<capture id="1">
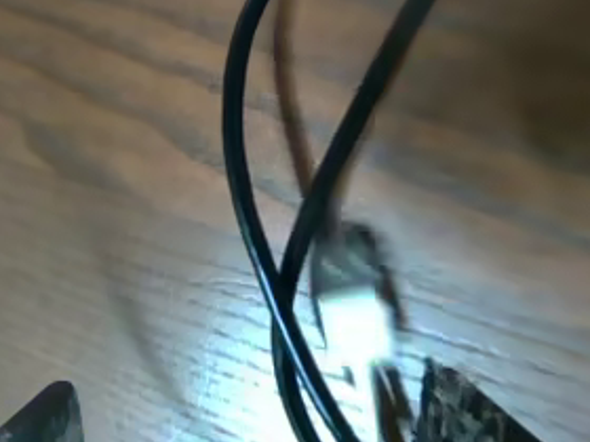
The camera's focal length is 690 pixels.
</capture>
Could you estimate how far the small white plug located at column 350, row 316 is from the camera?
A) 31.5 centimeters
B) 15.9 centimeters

B)

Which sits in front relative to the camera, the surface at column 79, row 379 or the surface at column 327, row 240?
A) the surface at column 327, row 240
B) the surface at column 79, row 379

A)

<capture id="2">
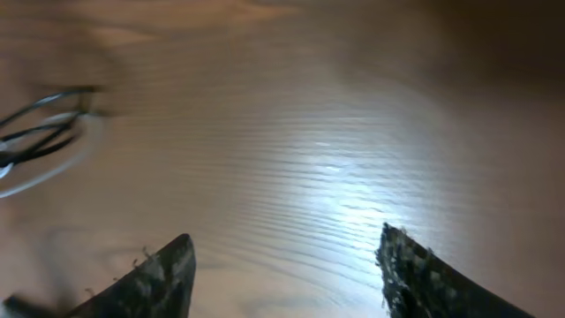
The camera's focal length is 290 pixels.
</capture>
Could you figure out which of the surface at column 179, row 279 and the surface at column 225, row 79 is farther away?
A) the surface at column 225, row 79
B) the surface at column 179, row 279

A)

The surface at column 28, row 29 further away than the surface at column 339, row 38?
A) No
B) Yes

B)

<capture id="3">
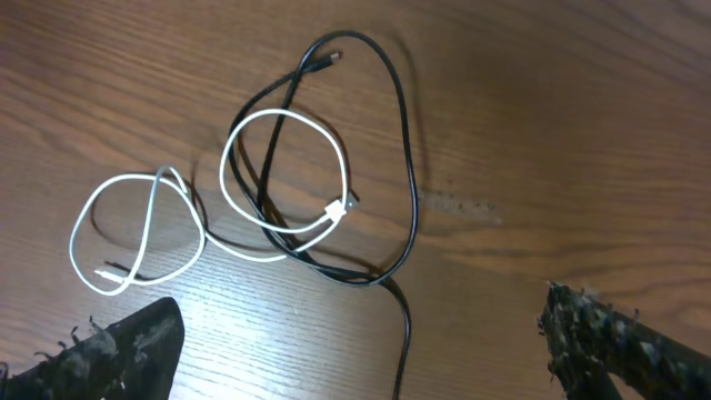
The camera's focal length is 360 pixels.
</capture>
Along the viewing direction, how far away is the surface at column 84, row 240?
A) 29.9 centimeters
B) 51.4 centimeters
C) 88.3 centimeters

A)

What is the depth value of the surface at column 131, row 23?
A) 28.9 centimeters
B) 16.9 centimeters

A)

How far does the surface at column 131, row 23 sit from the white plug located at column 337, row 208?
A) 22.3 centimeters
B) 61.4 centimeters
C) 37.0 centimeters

A)

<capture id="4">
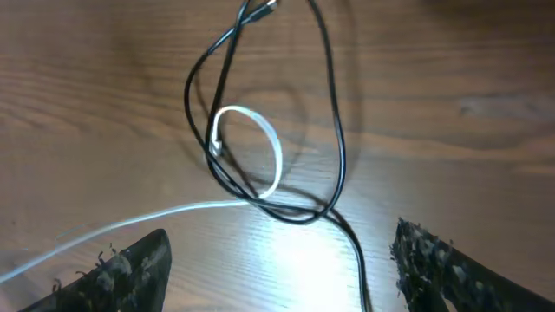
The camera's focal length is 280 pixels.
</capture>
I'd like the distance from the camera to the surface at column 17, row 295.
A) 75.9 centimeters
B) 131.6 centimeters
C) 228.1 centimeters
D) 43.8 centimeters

D)

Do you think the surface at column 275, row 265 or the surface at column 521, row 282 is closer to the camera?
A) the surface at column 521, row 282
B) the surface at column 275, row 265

A)

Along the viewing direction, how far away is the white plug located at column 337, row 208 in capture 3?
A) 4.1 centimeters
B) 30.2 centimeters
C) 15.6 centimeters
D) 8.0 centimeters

B)

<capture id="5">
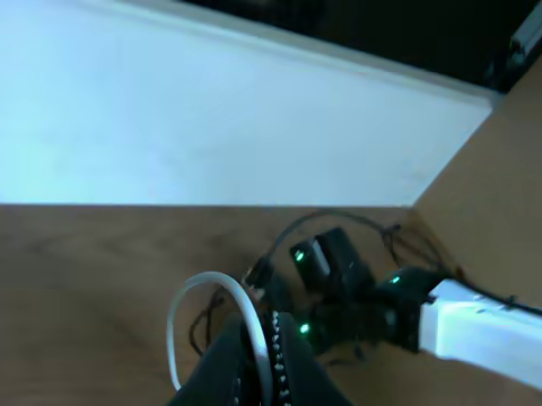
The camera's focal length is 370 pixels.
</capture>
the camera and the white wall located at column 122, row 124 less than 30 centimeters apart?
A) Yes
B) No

B)

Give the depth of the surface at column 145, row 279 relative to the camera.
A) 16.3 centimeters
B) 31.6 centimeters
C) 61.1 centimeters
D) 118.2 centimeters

C)

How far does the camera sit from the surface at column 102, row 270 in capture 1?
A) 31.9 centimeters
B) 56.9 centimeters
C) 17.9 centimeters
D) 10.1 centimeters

C)

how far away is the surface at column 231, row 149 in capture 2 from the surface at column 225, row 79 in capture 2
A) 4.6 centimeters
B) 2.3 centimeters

A)

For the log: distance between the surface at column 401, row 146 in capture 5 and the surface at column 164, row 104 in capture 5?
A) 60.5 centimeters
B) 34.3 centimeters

A)

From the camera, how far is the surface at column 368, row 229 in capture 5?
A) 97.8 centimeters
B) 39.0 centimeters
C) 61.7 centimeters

A)

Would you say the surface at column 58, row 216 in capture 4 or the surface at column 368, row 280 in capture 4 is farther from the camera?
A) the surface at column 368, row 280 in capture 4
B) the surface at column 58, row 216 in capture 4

B)

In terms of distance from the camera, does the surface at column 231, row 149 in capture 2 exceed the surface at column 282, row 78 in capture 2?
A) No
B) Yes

B)

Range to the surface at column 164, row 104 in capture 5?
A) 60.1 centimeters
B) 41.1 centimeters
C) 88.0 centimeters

A)

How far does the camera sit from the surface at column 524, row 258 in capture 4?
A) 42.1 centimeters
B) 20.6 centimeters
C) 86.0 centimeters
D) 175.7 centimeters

B)

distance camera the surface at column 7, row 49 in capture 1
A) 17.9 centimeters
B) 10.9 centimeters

A)

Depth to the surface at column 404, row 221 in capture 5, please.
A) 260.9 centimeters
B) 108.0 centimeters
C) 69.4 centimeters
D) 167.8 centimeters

B)

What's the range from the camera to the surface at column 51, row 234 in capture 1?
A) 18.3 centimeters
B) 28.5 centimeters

A)

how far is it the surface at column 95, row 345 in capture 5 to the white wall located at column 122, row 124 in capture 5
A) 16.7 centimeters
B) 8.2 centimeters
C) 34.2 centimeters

C)

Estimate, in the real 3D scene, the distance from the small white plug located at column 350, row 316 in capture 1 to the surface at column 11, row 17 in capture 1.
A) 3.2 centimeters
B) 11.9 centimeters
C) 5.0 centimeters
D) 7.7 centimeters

B)

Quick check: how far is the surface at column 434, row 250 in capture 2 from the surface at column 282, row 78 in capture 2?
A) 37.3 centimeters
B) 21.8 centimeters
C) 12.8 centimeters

C)

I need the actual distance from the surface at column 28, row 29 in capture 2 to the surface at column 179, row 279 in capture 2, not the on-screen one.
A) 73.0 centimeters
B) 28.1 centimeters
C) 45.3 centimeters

B)

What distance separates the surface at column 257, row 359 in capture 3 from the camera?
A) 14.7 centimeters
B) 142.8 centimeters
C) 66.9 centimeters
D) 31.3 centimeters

D)

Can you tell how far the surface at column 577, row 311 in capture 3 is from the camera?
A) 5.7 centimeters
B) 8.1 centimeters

B)

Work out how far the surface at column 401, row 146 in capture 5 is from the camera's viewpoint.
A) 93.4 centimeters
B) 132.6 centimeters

A)

